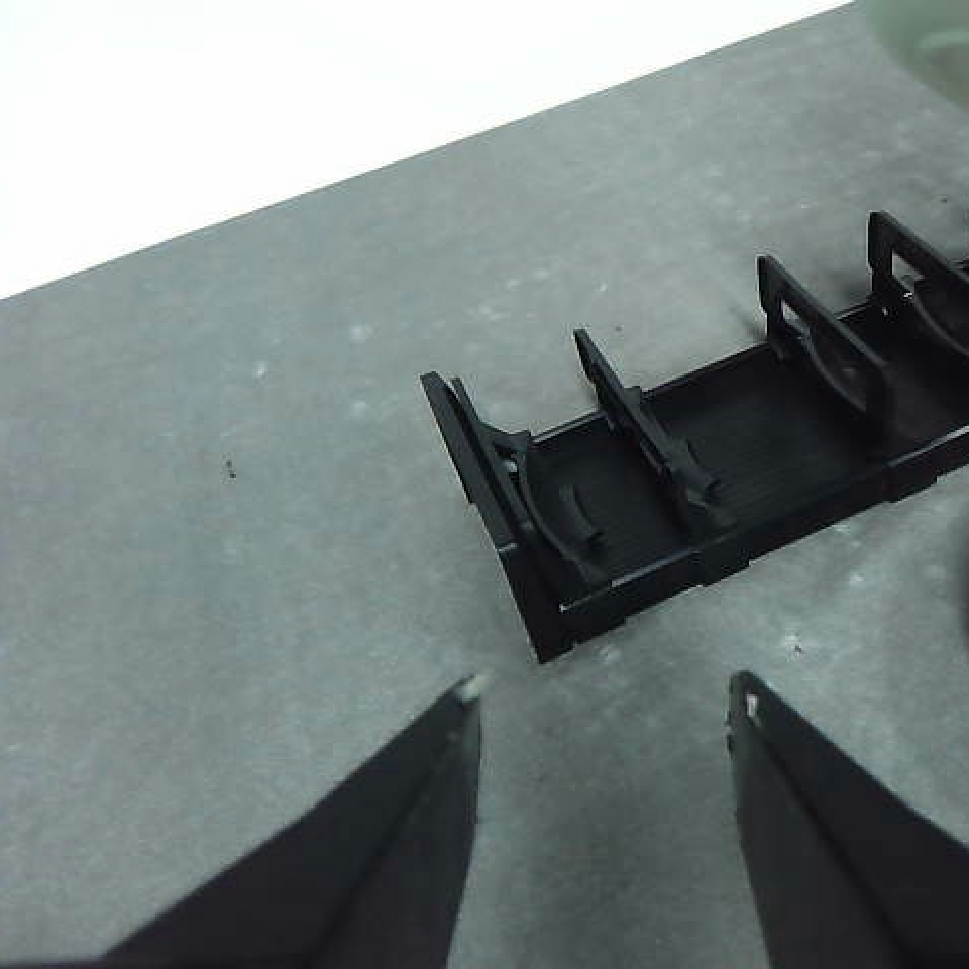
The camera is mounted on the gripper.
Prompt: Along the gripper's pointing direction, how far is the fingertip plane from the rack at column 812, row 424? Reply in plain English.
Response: 13.2 inches along the approach axis.

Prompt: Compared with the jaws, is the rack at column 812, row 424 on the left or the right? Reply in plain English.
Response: It's right for the rack at column 812, row 424.

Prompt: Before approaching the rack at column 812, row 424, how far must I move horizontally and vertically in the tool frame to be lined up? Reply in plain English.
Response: It's 4.0 inches right and 2.4 inches down.

